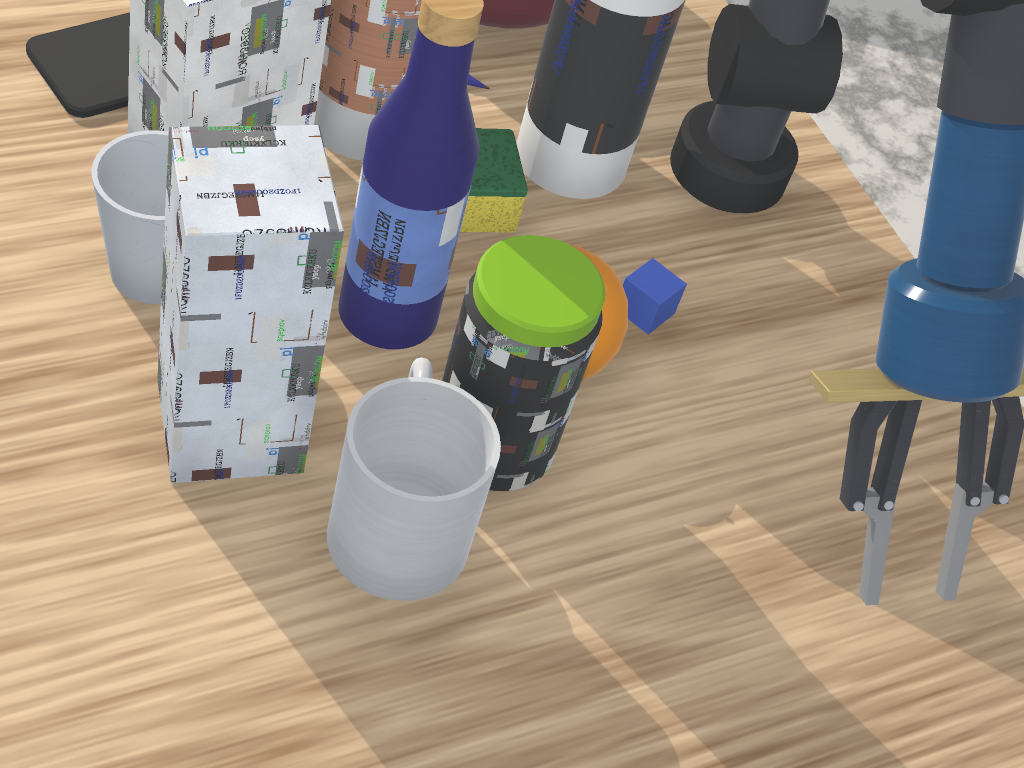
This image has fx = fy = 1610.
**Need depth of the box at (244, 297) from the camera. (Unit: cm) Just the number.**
75.2

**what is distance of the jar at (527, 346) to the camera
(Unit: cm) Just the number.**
80.0

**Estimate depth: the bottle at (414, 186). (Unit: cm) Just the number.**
84.3

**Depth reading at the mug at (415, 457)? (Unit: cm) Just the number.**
86.3

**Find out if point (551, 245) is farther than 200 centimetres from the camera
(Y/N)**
N

